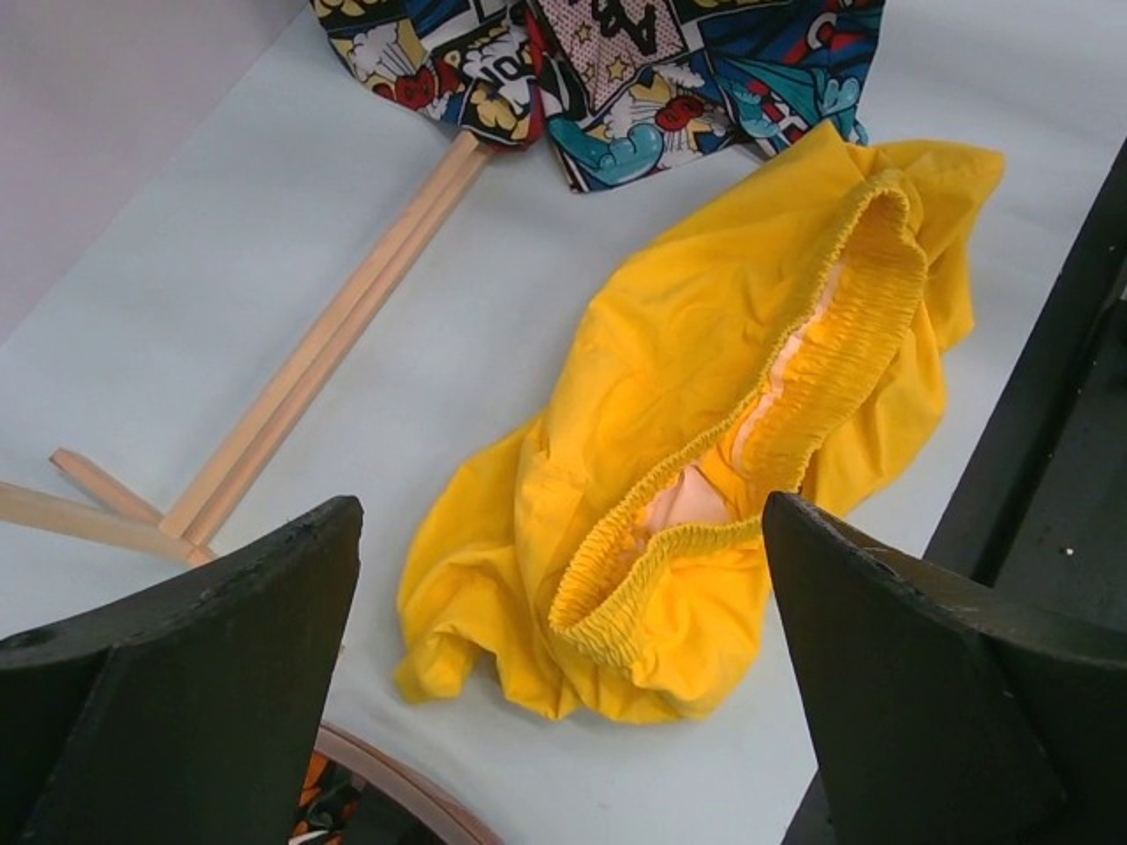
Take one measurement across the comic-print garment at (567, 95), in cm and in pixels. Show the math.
True size ~ 39.9 cm
Endpoints: (381, 95), (858, 95)
Size in pixels = 858 - 381 = 477 px
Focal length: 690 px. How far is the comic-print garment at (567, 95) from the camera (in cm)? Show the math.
Depth = focal length * true size / size in pixels = 690 * 39.9 / 477 = 57.7 cm
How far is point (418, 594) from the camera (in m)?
0.41
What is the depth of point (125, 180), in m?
0.60
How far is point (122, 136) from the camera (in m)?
0.58
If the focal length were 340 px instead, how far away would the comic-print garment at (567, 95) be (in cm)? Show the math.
Depth = focal length * true size / size in pixels = 340 * 39.9 / 477 = 28.4 cm
